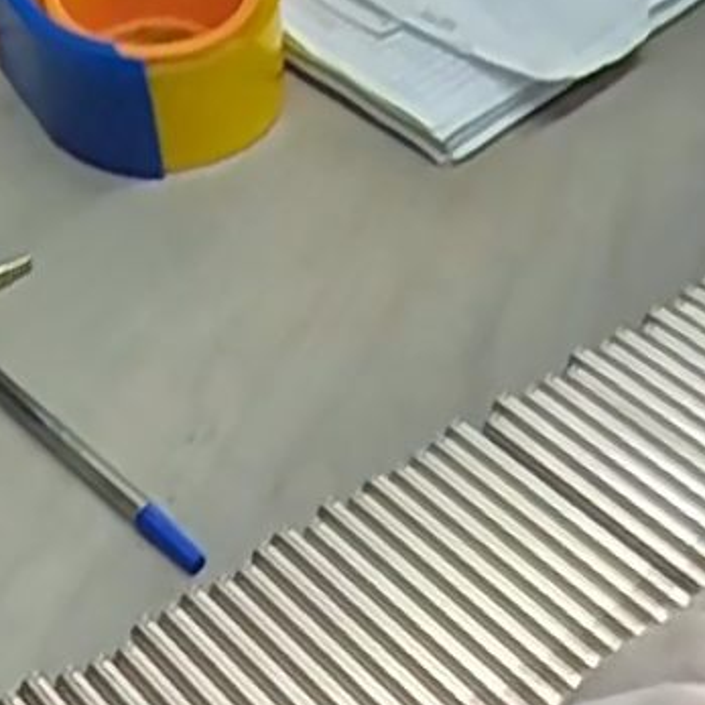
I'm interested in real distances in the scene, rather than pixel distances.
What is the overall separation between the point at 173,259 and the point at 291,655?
0.551ft

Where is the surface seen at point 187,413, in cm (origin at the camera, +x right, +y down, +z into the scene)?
(-5.2, 1.9, 42.7)

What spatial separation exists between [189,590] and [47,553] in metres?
0.046

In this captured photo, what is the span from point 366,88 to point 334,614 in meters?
0.237

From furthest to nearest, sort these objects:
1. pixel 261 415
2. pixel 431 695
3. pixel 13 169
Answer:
pixel 13 169 → pixel 261 415 → pixel 431 695

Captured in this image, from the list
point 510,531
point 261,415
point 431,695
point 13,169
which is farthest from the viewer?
point 13,169

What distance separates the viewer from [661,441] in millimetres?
407

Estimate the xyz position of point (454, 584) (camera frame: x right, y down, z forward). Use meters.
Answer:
(0.028, 0.064, 0.377)

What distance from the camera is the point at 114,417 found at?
42.2 cm

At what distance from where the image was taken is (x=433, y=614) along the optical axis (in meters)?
0.369

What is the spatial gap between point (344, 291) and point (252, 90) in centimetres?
11.3

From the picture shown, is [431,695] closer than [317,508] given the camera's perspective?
Yes

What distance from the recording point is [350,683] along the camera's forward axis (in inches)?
14.02

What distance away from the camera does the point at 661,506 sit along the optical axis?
391 mm

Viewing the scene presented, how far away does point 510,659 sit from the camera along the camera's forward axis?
359 millimetres

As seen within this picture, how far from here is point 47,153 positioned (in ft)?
1.711

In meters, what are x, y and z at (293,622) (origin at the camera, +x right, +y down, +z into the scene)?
(-0.016, 0.074, 0.369)

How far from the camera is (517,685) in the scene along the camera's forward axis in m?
0.353

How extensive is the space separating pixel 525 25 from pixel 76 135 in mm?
187

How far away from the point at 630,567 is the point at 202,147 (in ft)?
0.832

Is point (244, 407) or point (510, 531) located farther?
point (244, 407)

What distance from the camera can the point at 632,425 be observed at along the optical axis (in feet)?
1.344

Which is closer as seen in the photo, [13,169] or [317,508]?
[317,508]
